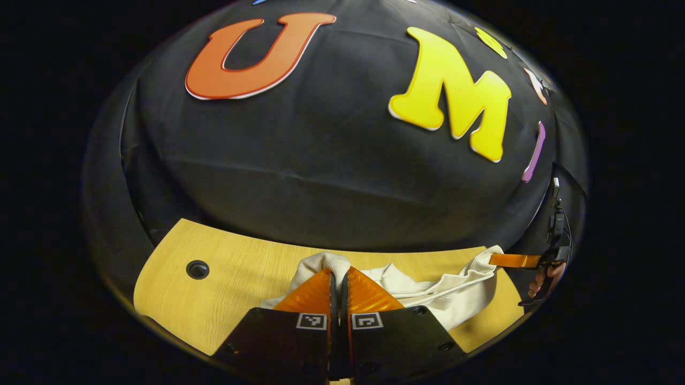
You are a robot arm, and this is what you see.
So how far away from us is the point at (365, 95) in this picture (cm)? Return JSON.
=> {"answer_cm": 22.8}
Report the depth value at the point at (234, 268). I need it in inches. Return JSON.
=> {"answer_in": 9.5}
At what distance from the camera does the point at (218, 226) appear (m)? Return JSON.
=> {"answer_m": 0.333}
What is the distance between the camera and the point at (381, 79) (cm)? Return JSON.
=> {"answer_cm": 21.2}
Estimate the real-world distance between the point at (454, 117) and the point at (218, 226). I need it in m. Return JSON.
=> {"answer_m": 0.583}
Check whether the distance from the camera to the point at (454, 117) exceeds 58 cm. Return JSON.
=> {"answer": false}
